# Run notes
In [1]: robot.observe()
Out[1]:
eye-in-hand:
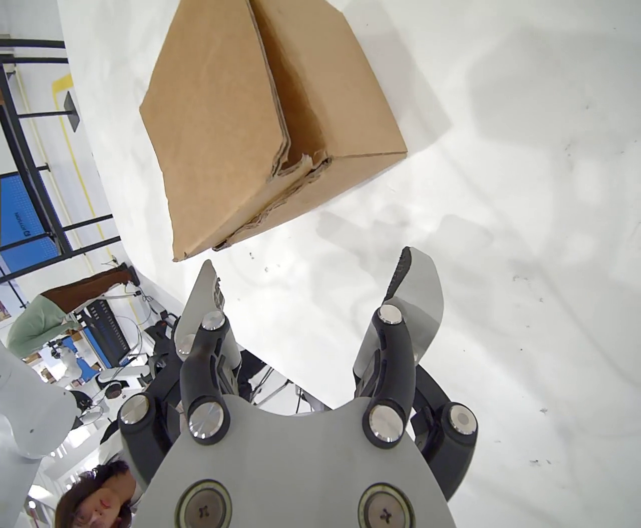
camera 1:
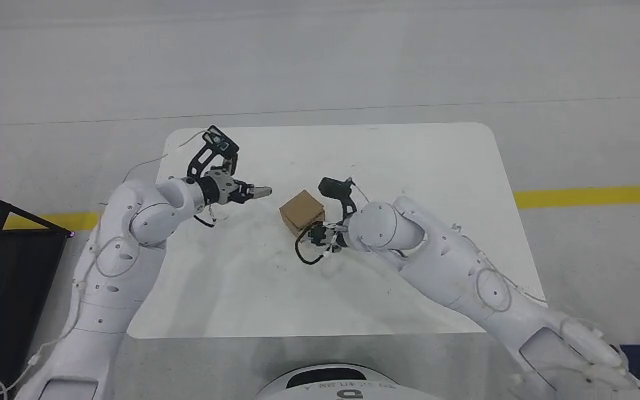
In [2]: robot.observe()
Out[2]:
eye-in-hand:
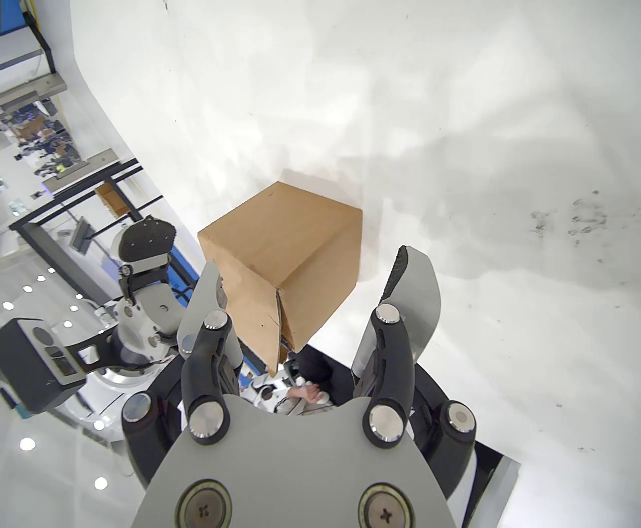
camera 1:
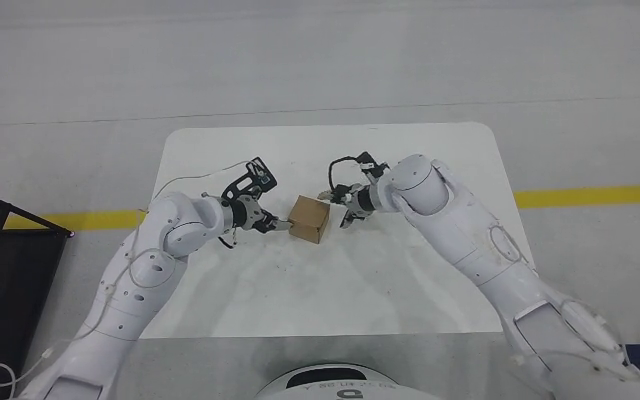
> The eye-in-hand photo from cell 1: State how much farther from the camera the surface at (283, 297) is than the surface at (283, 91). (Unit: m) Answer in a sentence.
Along the optical axis, the surface at (283, 297) is offset behind the surface at (283, 91) by 0.164 meters.
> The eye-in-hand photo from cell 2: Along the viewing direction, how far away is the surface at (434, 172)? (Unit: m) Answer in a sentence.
The surface at (434, 172) is at a depth of 0.109 meters.
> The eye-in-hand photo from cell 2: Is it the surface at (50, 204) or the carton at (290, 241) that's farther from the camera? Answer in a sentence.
Seen from the camera, of the surface at (50, 204) and the carton at (290, 241) the further one is the surface at (50, 204).
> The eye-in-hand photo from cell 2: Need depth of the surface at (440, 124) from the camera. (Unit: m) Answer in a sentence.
The surface at (440, 124) appears at a camera distance of 0.095 meters.
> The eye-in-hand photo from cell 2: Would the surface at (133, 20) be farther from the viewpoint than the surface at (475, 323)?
Yes
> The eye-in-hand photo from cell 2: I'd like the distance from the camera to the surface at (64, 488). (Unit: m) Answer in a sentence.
The camera is separated from the surface at (64, 488) by 2.597 meters.
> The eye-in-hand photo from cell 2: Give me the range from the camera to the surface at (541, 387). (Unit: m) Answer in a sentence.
The distance between the lens and the surface at (541, 387) is 0.142 meters.
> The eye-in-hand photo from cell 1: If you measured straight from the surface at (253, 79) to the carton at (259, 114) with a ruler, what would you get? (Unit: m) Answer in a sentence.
A straight line from the surface at (253, 79) to the carton at (259, 114) would be 0.011 meters long.
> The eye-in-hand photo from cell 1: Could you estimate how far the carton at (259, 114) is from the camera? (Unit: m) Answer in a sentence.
The camera depth at the carton at (259, 114) is 0.072 meters.
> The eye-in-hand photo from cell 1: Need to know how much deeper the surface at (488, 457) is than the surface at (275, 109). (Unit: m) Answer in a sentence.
Subtracting the depth of the surface at (275, 109) from that of the surface at (488, 457) gives 0.104 meters.
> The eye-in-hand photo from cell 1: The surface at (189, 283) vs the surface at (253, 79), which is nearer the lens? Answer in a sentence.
Of the surface at (189, 283) and the surface at (253, 79), the lower depth value goes to the surface at (253, 79).
